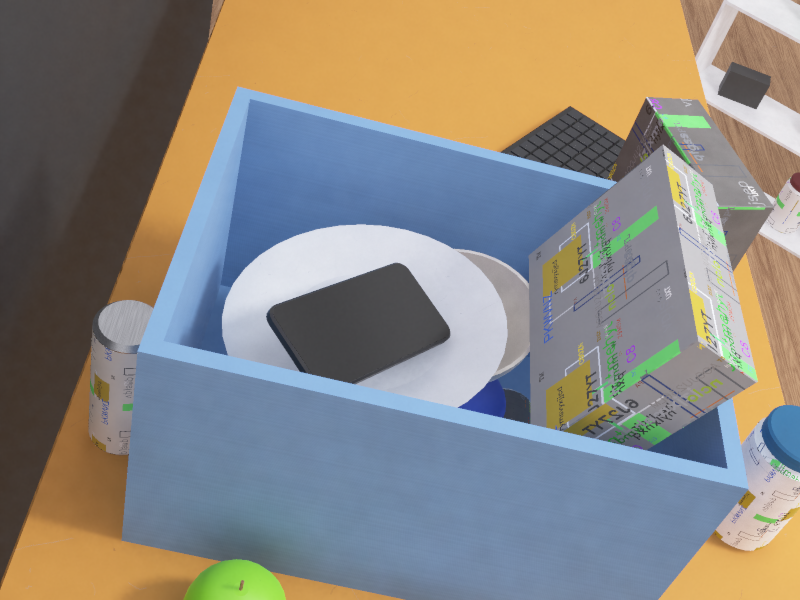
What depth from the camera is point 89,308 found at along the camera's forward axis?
1370 millimetres

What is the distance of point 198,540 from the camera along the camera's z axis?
2.556 feet

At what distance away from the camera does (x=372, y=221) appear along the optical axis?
0.92 metres

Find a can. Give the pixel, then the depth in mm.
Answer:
(115, 372), 765 mm

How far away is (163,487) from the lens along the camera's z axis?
73.6 centimetres

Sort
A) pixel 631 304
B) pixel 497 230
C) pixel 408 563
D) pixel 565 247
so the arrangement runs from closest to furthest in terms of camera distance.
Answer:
pixel 631 304 → pixel 408 563 → pixel 565 247 → pixel 497 230

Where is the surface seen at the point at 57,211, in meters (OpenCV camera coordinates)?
(-0.352, -0.091, 1.068)

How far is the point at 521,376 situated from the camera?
1003 millimetres

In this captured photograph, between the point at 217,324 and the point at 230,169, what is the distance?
189 millimetres

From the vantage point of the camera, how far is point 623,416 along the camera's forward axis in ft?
2.27

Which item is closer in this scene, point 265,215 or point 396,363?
point 396,363

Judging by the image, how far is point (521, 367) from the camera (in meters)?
1.01

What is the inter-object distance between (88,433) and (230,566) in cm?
19.9

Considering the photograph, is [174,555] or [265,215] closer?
[174,555]

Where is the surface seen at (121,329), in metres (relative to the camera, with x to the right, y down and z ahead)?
(-0.203, 0.022, 0.758)

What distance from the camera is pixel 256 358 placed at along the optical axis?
77.0cm

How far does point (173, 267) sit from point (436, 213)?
0.29 m

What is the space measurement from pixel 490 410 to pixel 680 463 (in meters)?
0.20
